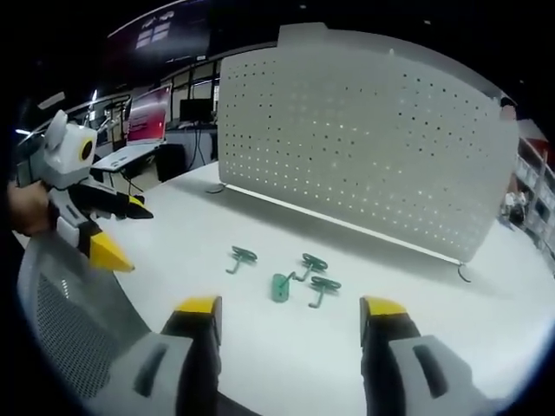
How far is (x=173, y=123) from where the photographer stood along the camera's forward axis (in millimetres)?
2316

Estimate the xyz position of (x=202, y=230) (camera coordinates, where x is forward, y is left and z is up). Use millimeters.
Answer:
(336, 171, -36)

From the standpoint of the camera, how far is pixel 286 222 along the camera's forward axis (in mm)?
388

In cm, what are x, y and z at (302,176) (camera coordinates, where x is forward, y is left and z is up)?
(38.8, -2.9, 7.8)

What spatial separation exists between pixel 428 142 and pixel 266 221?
0.359m

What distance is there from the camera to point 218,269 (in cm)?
26.1

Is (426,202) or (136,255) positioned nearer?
(136,255)

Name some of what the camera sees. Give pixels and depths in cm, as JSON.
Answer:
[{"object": "upright pegboard", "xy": [373, 139], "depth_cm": 28.7}, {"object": "green hooks", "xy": [290, 277], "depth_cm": 26.4}]

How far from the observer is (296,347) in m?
0.171

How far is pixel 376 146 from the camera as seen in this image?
11.38 inches

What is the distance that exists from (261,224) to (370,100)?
0.322 metres

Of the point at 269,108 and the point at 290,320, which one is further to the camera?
the point at 269,108

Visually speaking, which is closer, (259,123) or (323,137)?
(323,137)

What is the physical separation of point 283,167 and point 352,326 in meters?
0.336

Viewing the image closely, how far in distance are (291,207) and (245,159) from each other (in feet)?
0.548

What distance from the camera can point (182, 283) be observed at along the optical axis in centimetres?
22.5

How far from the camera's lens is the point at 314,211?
1.353 ft

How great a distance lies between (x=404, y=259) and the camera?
1.009 ft
